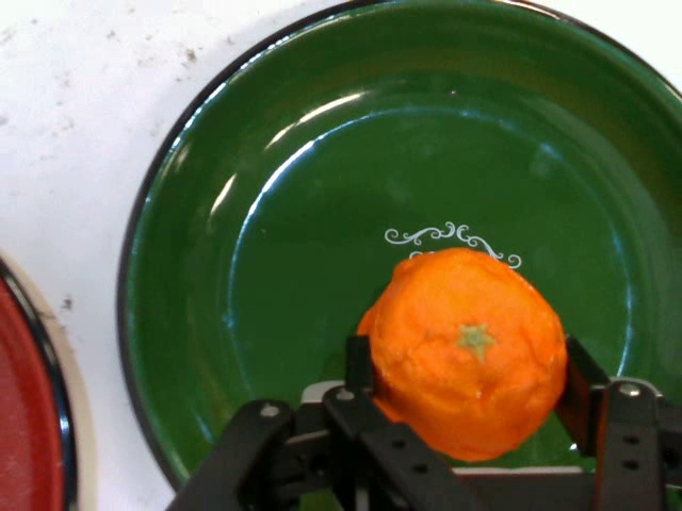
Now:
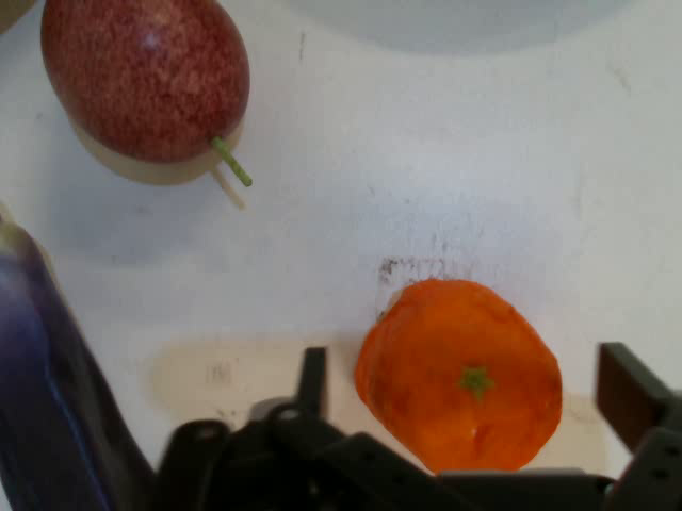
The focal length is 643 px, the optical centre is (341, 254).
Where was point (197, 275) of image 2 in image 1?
out of view
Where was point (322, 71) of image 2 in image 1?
out of view
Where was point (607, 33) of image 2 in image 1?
out of view
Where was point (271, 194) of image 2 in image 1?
out of view
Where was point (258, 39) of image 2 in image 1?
out of view
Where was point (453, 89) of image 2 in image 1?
out of view
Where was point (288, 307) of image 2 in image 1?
out of view
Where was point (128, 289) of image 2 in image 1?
out of view
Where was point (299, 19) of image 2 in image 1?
out of view
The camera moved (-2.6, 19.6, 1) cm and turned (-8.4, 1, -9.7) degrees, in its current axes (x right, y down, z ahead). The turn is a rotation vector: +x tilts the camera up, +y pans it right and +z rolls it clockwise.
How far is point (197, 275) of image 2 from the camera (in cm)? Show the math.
Same point in image 1: out of view, so can't triangulate
Estimated depth ~ 23.6 cm
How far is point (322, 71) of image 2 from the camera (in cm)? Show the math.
Same point in image 1: out of view, so can't triangulate
Estimated depth ~ 24.0 cm
